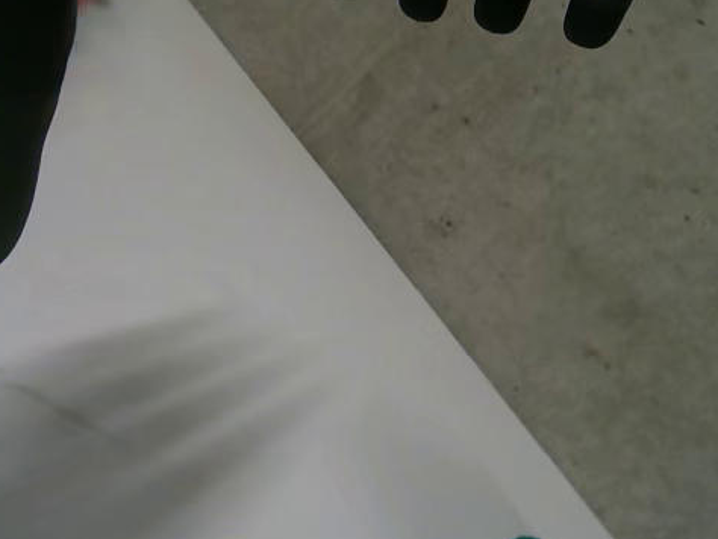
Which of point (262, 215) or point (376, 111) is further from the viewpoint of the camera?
point (376, 111)

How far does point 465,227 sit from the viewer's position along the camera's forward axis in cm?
68.3

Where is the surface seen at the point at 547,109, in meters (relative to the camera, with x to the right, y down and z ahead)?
(0.199, -0.170, 0.637)

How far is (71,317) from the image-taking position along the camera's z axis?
27.4cm

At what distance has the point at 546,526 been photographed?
1.765 ft

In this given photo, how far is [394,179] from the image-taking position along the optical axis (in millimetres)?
707

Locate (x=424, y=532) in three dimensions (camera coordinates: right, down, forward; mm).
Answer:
(40, 162, 384)

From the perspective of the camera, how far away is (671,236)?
1.997ft

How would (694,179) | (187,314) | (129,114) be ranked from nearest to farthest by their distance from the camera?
1. (187,314)
2. (129,114)
3. (694,179)

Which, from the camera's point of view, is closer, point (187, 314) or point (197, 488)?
point (197, 488)

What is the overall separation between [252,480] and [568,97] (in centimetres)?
51.4

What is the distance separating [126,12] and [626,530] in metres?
0.740

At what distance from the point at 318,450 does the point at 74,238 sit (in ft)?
0.598

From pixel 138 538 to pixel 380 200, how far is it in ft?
1.743

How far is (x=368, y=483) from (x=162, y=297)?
0.167 m

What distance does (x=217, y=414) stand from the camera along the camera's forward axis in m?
0.309

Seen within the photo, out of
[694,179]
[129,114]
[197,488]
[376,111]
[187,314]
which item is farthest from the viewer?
[376,111]

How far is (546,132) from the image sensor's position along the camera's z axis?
2.101 feet

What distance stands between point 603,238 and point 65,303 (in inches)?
20.87

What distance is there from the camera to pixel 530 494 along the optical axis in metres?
0.558

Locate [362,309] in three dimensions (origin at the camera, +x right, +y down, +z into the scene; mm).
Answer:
(2, 35, 537)

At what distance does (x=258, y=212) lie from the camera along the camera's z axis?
0.500m

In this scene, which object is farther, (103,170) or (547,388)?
(547,388)
